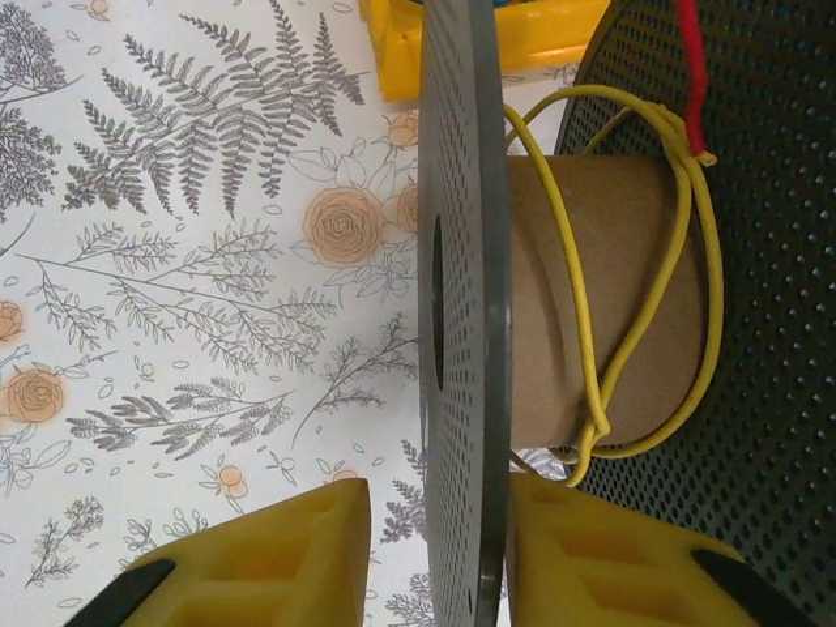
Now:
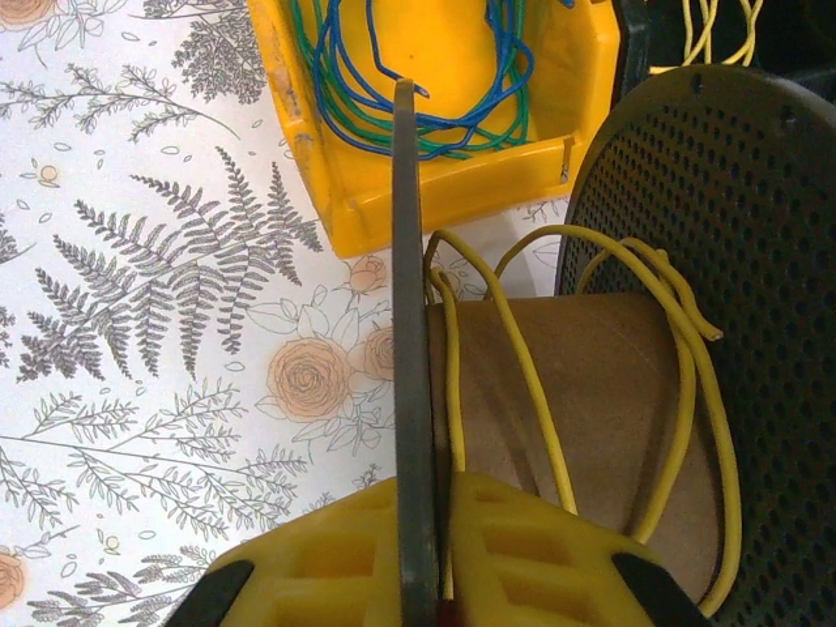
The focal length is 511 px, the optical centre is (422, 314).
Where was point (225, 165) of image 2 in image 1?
[273, 12]
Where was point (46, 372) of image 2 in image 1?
[90, 202]
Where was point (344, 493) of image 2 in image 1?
[370, 337]
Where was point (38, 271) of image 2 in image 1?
[85, 102]
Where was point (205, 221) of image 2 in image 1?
[252, 66]
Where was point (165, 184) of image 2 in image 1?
[214, 27]
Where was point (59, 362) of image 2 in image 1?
[103, 193]
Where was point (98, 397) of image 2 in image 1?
[139, 230]
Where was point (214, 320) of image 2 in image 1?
[256, 163]
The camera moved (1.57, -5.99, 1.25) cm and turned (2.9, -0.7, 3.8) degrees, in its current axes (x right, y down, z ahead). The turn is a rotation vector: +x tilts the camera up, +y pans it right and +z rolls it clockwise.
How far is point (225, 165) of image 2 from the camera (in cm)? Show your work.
Same point in image 1: (273, 12)
Lens distortion: small
With the camera's turn undone = (273, 12) rotated by (-2.9, 0.7, -3.8) degrees = (266, 57)
Shift in y = 57 - 165 = -108 px
Pixels from centre = 57 - 314 = -257 px
Depth = (focal length * move down - pixels from centre * move ahead) / shift = (511 * (-5.99) - (-257) * 1.25) / (-108) = (-3060.89 - (-321.25)) / (-108) = -2739.64 / (-108) = 25.4 cm
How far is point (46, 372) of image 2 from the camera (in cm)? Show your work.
Same point in image 1: (90, 202)
Lens distortion: small
With the camera's turn undone = (90, 202) rotated by (-2.9, 0.7, -3.8) degrees = (96, 251)
Shift in y = 251 - 372 = -121 px
Pixels from centre = 251 - 314 = -63 px
Depth = (focal length * move down - pixels from centre * move ahead) / shift = (511 * (-5.99) - (-63) * 1.25) / (-121) = (-3060.89 - (-78.75)) / (-121) = -2982.14 / (-121) = 24.6 cm
